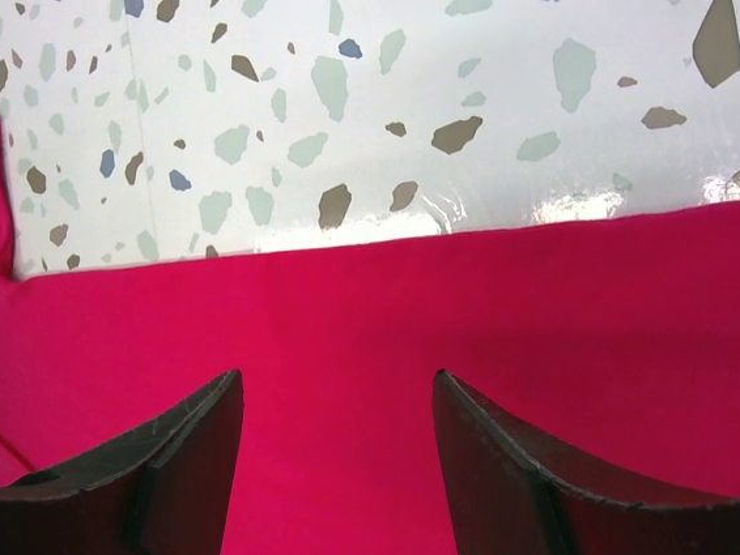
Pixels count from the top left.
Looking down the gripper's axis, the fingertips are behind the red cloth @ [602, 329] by 2.6 cm.
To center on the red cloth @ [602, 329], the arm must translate right.
